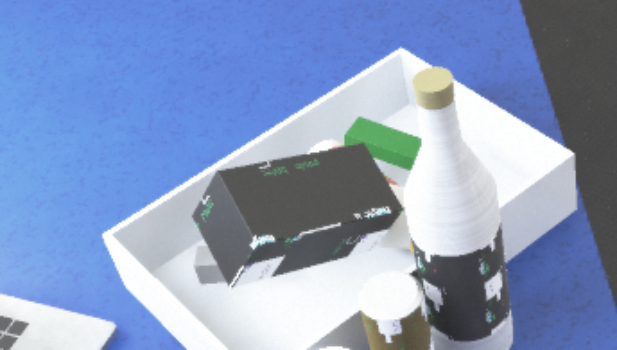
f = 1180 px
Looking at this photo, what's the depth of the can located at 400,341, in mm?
948
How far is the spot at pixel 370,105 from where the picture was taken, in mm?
1286
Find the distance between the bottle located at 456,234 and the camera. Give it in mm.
923
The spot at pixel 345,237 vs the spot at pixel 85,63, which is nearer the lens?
spot at pixel 345,237
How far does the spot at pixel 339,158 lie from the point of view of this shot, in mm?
1093
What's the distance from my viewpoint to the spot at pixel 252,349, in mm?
1105
